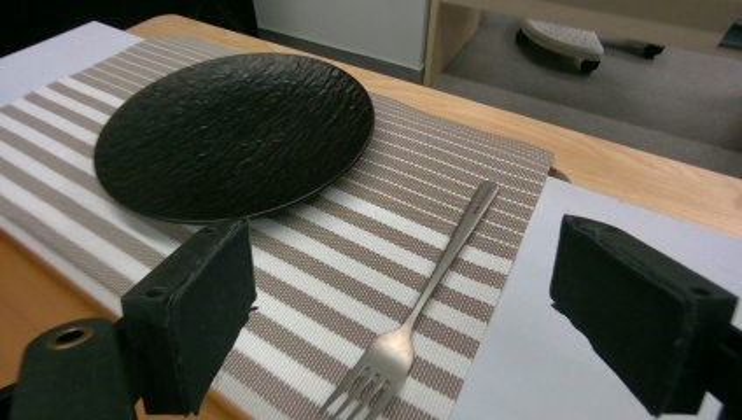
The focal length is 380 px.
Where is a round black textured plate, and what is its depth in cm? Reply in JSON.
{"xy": [244, 132], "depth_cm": 30.5}
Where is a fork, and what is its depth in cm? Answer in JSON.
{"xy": [371, 382], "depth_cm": 18.8}
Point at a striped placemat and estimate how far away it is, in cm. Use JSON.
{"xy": [349, 249], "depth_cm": 24.0}
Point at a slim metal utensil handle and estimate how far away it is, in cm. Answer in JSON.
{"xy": [487, 189], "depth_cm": 27.1}
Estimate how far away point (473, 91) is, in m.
1.403
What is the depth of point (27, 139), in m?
0.316
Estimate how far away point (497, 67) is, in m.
1.524
